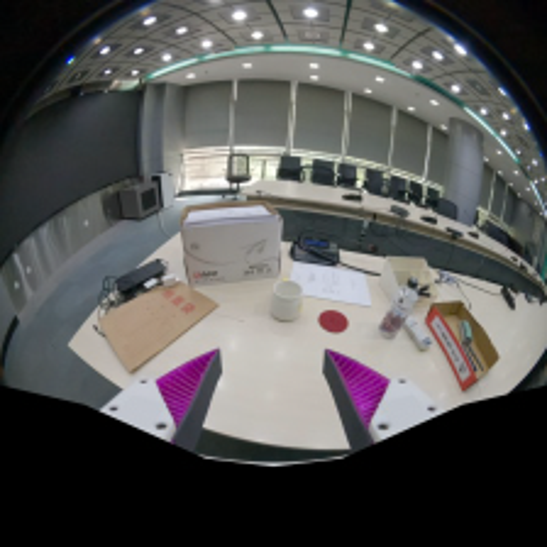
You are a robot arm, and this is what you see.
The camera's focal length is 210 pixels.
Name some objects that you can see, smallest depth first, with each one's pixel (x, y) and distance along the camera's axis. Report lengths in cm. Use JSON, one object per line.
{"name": "clear plastic bottle", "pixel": [406, 296], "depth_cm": 47.1}
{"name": "brown paper envelope", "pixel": [137, 330], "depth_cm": 49.3}
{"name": "red round coaster", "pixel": [330, 321], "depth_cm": 60.2}
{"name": "black power adapter", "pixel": [128, 284], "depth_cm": 61.2}
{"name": "white cardboard box", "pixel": [223, 242], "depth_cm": 63.2}
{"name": "white mug", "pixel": [286, 296], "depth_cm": 63.4}
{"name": "small white box", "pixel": [396, 272], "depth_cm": 68.7}
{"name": "white paper sheet", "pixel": [242, 213], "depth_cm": 71.2}
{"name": "white paper sheet", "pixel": [338, 284], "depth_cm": 75.8}
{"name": "black office chair", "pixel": [448, 208], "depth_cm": 260.2}
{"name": "black office chair", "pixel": [323, 172], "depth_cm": 424.5}
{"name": "black office chair", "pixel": [374, 181], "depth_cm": 429.3}
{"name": "black office chair", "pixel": [289, 169], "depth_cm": 433.4}
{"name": "black office chair", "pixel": [238, 167], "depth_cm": 444.4}
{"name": "black office chair", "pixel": [399, 191], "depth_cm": 445.3}
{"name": "black office chair", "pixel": [345, 174], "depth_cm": 451.4}
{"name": "black office chair", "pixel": [416, 196], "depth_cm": 467.3}
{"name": "black office chair", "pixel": [433, 196], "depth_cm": 470.3}

